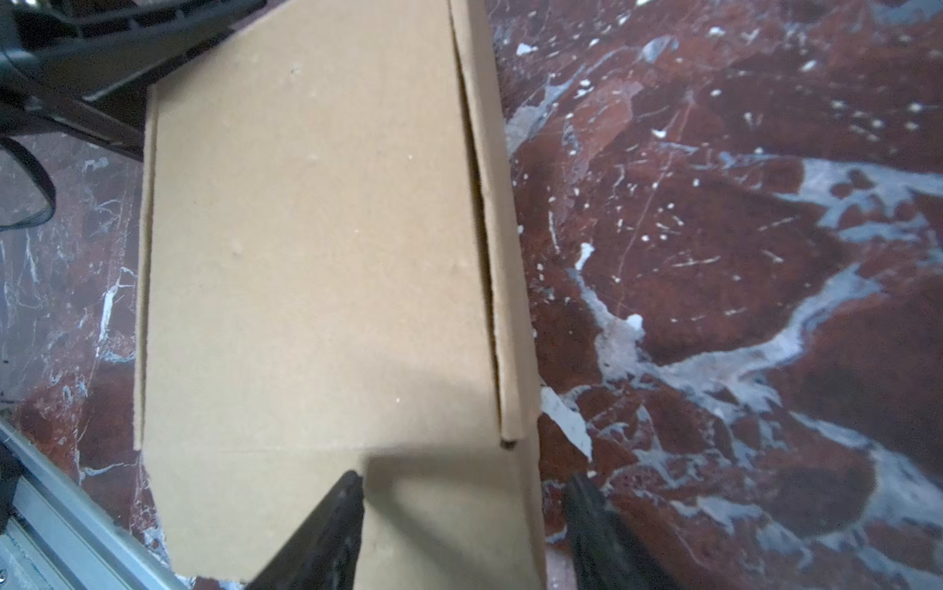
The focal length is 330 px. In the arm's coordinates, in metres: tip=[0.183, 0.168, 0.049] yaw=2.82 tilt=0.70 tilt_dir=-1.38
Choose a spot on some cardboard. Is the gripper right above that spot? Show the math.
Cardboard: at (335, 342)
Going straight down, the gripper lands at: (455, 488)
Gap right in the picture ≈ -0.038 m
Gap up in the picture ≈ 0.039 m
Picture right, in the arm's axes = (cos(yaw), sin(yaw)) = (cos(2.82), sin(2.82)) = (-0.949, 0.316)
Picture up, in the arm's axes = (-sin(yaw), cos(yaw)) = (-0.316, -0.949)
Move = gap right × picture right + gap up × picture up = -0.038 × (-0.949, 0.316) + 0.039 × (-0.316, -0.949) = (0.024, -0.049) m
Goal = tip + move = (0.183, 0.168) + (0.024, -0.049) = (0.207, 0.119) m
Length of the move = √(0.024² + (-0.049)²) = 0.055 m
Lined up (within 0.02 m)? 0.055 ≥ 0.02, so no
